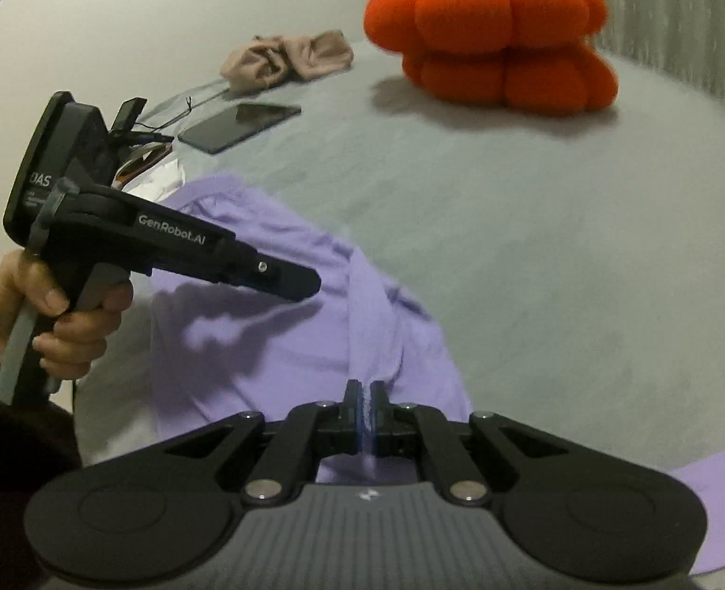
the surface at column 520, row 534 distance from viewpoint ... 4.3 cm.
the surface at column 556, row 115 distance from viewpoint ... 38.9 cm.
the surface at column 266, row 68 distance from viewpoint ... 66.3 cm.
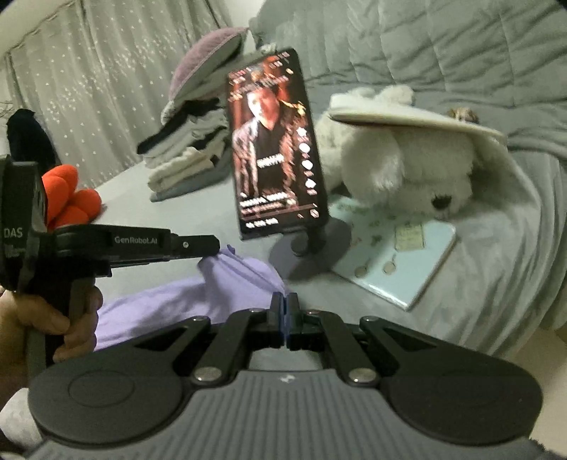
the surface at column 230, row 330 distance from viewpoint ... 7.9 cm.
the surface at column 467, row 193 distance from viewpoint ... 21.2 cm.
the surface at column 441, row 177 distance from viewpoint ... 20.3 cm.
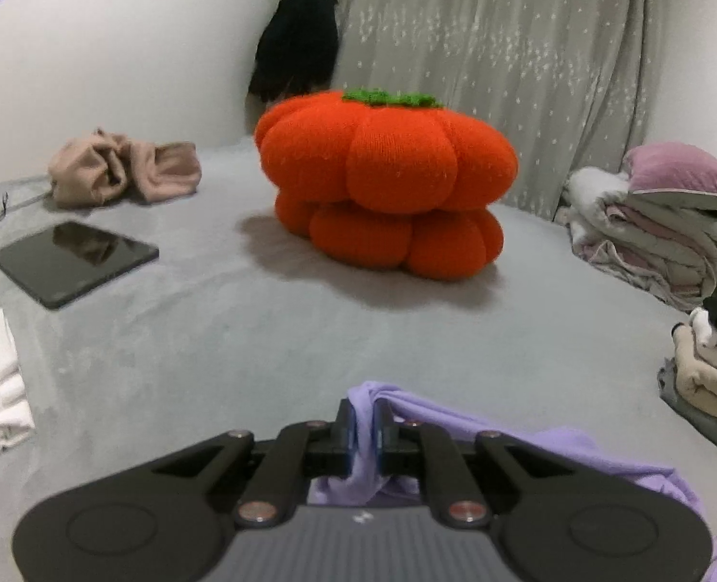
the surface at column 390, row 305 distance from viewpoint ... 39.3 cm.
the surface at column 416, row 86 distance from viewpoint ... 208.3 cm.
the surface at column 310, row 109 distance from viewpoint ... 40.0 cm.
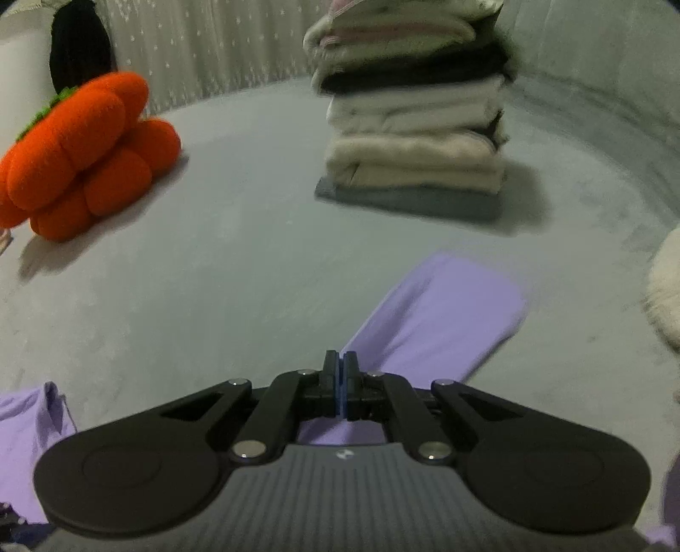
the surface at column 372, row 98 distance from viewpoint ... 26.5 cm.
the surface at column 379, row 164 distance from viewpoint ... 29.9 cm.
the surface at column 123, row 212 distance from viewpoint ... 41.3 cm.
